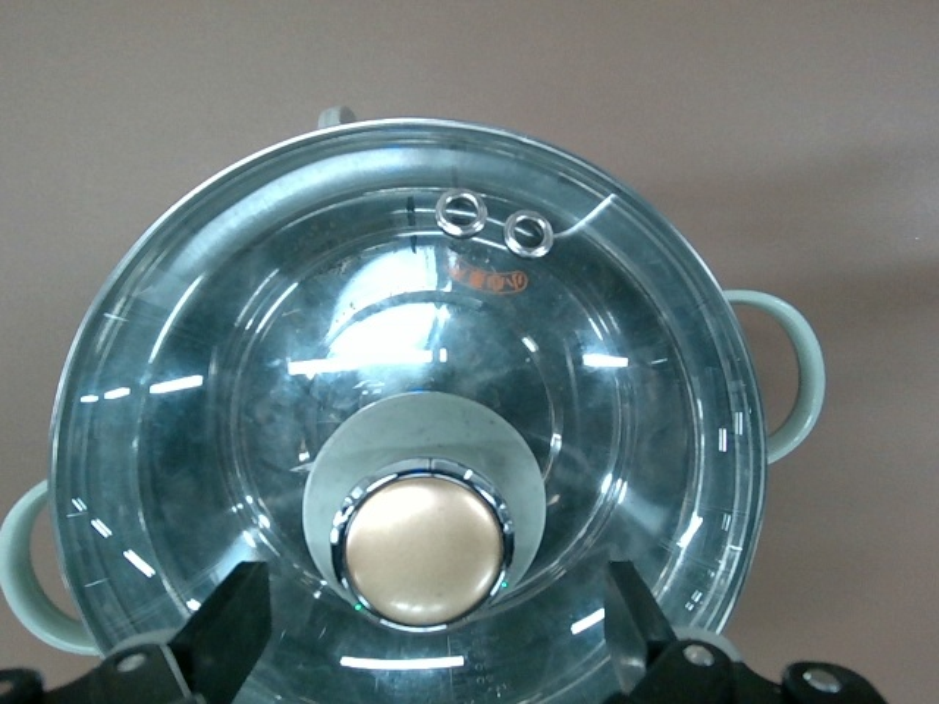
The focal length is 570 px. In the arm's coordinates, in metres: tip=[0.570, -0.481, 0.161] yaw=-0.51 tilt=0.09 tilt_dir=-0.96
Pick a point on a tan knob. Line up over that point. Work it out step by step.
Tan knob: pixel (426, 547)
Where the gripper would land: (438, 573)
Offset right in the image ≈ -0.003 m
Offset up in the image ≈ 0.021 m
Image right, in the arm's axes = (cos(yaw), sin(yaw)) = (cos(-0.51), sin(-0.51)) = (0.873, -0.488)
Image up, in the arm's axes = (-sin(yaw), cos(yaw)) = (0.488, 0.873)
Move = offset right * image right + offset up * image up = -0.003 * (0.873, -0.488) + 0.021 * (0.488, 0.873) = (0.008, 0.020) m
Goal = tip + move = (0.570, -0.481) + (0.008, 0.020) = (0.578, -0.461) m
Length of the move = sqrt(0.008^2 + 0.020^2) = 0.022 m
Lined up before the move (within 0.02 m)? 0.022 >= 0.02, so no
